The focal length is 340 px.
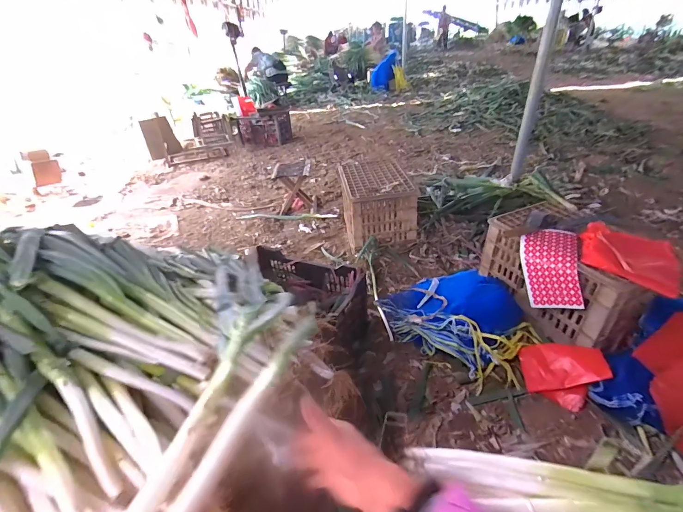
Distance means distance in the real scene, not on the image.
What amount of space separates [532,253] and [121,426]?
3.890ft

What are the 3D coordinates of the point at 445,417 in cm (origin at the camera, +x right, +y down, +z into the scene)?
(30.1, 46.9, 97.7)

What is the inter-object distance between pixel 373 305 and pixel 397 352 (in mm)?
241

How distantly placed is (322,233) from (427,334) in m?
0.917

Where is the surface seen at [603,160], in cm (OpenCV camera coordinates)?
(163.7, -59.6, 210.0)

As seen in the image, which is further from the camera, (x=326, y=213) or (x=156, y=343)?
(x=326, y=213)

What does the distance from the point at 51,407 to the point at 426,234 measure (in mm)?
1542

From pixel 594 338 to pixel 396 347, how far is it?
0.604 m

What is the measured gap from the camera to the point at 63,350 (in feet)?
2.084

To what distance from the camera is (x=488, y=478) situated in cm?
57.9

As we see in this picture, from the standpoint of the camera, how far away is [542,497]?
535 mm

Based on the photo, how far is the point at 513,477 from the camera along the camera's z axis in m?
0.571

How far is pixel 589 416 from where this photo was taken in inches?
37.48

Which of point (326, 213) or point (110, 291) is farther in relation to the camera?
point (326, 213)

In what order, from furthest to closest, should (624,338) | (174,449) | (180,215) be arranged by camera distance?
1. (180,215)
2. (624,338)
3. (174,449)

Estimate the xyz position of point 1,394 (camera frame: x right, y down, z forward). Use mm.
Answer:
(-563, 229, 556)

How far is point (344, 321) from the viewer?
3.827 feet

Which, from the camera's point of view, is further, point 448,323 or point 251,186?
point 251,186

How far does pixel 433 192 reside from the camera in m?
2.109

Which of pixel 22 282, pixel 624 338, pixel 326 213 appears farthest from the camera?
pixel 326 213

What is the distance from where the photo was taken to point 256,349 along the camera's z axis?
82.0cm

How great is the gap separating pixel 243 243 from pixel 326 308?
0.860 metres

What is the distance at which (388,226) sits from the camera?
5.399 feet
